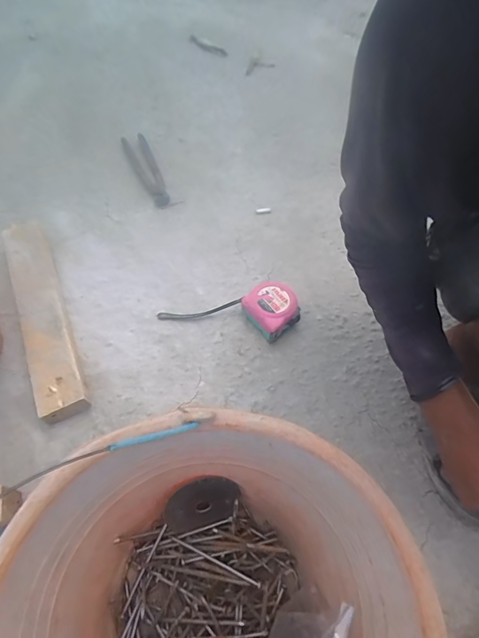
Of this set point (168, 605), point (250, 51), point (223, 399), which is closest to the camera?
point (168, 605)

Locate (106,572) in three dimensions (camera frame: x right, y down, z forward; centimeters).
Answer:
(-12.6, 23.8, 35.8)

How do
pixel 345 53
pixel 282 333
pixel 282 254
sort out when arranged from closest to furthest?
pixel 282 333
pixel 282 254
pixel 345 53

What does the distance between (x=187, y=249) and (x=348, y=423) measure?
40.9 centimetres

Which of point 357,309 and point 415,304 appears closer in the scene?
point 415,304

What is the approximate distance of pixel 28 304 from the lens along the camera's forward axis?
0.57 meters

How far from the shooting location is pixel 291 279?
664 millimetres

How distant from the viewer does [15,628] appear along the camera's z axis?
25.6 centimetres

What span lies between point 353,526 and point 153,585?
8.85 inches

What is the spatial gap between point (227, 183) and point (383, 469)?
0.63 metres

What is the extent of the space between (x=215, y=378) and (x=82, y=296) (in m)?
0.27

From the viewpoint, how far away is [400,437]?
516mm

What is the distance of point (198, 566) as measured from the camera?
1.280ft

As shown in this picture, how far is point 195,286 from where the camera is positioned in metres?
0.65

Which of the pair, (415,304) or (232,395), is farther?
(232,395)

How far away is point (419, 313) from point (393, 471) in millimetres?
217

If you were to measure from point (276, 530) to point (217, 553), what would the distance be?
7.1cm

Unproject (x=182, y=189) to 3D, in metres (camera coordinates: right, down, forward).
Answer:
(-0.120, -0.273, 0.803)

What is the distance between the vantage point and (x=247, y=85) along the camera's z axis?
3.419 feet

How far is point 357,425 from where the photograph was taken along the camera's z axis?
0.52 meters

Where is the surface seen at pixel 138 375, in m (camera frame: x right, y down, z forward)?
(-0.146, 0.083, 0.551)

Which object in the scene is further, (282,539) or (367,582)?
(282,539)

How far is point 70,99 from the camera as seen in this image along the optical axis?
100.8 centimetres
